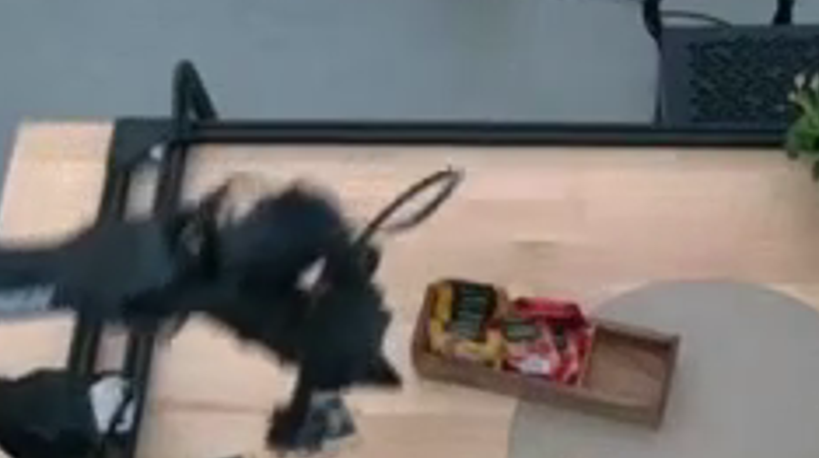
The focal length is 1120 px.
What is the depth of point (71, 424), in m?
0.905
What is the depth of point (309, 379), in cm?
88.0
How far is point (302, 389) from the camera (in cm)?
87.4
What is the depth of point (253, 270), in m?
0.794
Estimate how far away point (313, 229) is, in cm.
78.5
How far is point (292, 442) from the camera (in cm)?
84.1
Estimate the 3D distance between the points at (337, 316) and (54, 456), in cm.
28.2
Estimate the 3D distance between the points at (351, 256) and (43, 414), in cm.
27.6
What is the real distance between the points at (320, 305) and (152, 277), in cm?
13.8
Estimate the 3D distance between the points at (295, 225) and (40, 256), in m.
0.165
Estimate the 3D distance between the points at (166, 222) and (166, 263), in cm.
3.5
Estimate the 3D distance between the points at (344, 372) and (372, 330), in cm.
6.8
